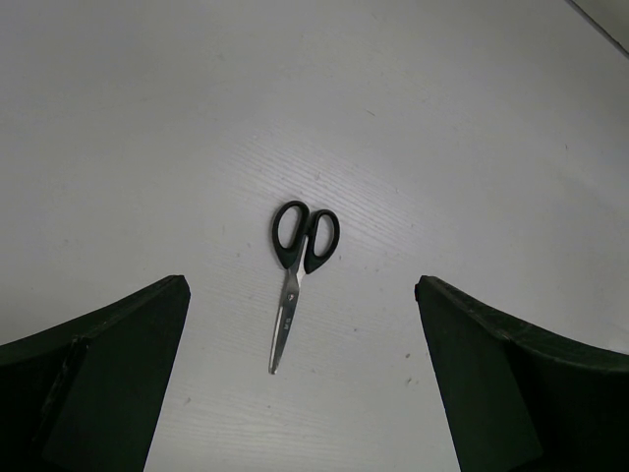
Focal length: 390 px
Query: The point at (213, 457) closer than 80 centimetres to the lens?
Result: yes
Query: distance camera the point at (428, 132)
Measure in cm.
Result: 41
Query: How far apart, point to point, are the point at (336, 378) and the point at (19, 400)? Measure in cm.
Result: 33
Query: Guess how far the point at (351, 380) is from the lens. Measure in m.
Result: 0.38
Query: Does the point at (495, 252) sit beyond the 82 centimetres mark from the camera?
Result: no
